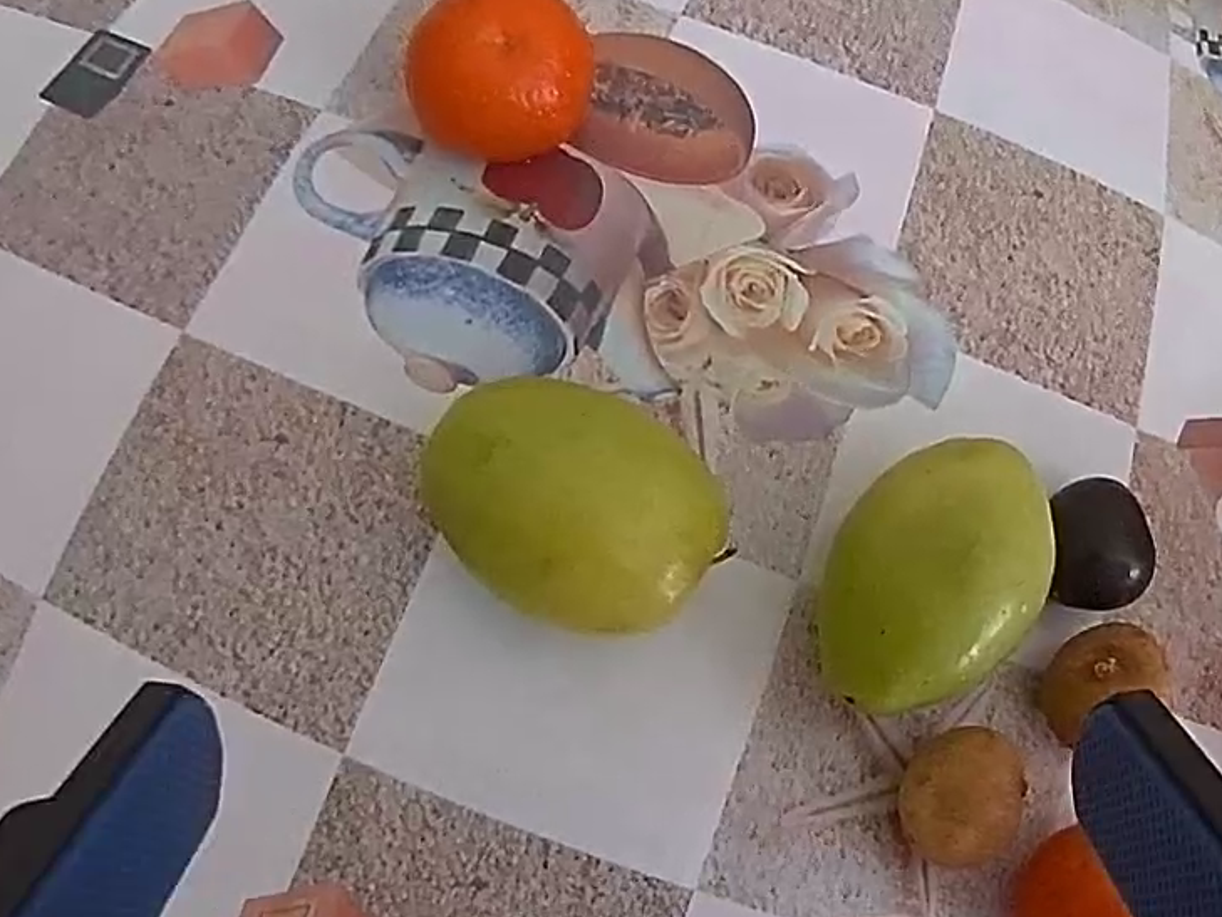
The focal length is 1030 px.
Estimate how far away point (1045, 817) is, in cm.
17.7
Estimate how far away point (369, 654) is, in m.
0.17
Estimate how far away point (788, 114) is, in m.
0.23
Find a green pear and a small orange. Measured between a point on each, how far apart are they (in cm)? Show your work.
Green pear: pixel (941, 559), depth: about 15.9 cm
Small orange: pixel (503, 52), depth: about 19.2 cm
Difference across the image: about 11.9 cm
Depth difference = 19.2 - 15.9 = 3.3 cm
Distance = sqrt(difference across the image^2 + depth difference^2) = sqrt(11.9^2 + 3.3^2) = 12.3 cm
